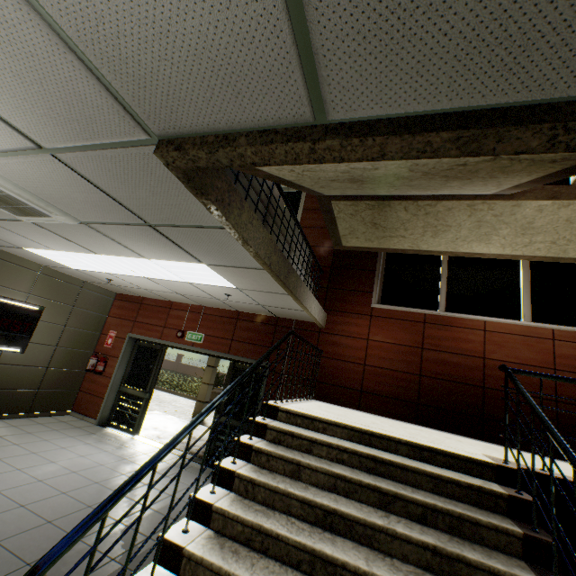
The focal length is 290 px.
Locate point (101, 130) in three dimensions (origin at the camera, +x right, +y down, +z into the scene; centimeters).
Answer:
(-111, -94, 172)

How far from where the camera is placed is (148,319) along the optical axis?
762cm

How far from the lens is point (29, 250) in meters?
5.31

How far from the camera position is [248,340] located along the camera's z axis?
6566 millimetres

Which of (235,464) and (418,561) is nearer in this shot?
(418,561)

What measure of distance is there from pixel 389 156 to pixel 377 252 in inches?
206

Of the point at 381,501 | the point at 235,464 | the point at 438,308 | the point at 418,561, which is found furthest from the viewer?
the point at 438,308

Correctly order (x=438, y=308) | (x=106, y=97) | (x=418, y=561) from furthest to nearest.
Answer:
(x=438, y=308) > (x=418, y=561) > (x=106, y=97)

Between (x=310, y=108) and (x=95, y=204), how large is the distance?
2.43 m

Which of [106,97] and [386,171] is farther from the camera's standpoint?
[386,171]

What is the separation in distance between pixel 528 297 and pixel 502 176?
3959 millimetres

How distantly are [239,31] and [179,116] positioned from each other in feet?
1.93

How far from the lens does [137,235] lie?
10.9ft

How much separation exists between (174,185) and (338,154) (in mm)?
1328

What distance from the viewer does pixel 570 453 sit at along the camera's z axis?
1899mm

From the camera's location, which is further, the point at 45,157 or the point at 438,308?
the point at 438,308

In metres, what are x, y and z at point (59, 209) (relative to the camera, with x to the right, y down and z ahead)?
(-2.42, -0.84, 3.06)

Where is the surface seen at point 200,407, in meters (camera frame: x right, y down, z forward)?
(-3.83, 5.21, 12.58)

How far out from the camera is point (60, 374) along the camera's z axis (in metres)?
7.05

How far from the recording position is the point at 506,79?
1.02 meters

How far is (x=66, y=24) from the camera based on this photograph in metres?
1.16

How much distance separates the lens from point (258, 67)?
116cm

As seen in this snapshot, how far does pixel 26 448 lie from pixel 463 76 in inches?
290
